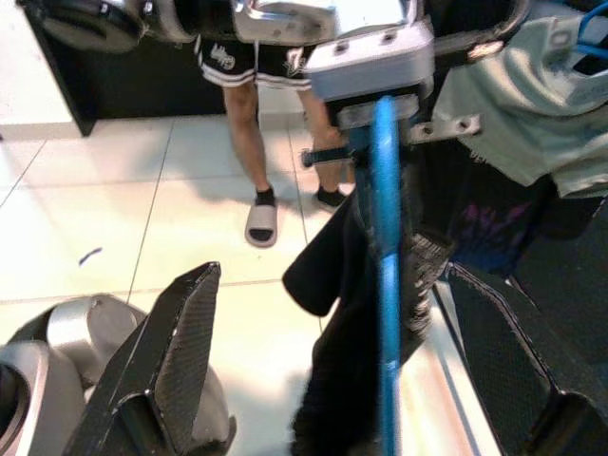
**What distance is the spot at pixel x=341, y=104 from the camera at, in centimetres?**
18 cm

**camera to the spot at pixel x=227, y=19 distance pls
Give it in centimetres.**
25 cm

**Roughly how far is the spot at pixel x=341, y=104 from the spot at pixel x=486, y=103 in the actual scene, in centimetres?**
52 cm

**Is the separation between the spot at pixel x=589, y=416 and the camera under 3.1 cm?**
No

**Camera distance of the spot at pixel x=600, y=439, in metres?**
0.06 m

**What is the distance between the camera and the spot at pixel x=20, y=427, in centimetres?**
25 cm

